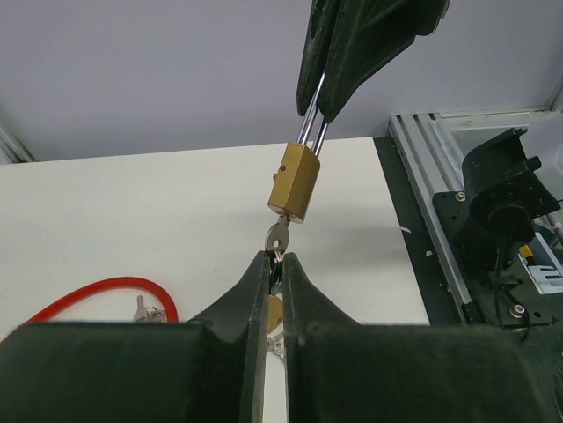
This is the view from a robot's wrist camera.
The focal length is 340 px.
- Jaw opening for the brass padlock located at x=296, y=176 in inches? Tell me briefly.
- Approximately 0.7 in.
- Please tell me how long the brass padlock located at x=296, y=176 is. (in inches) Tell me briefly.
- I make the brass padlock located at x=296, y=176 about 1.1 in.
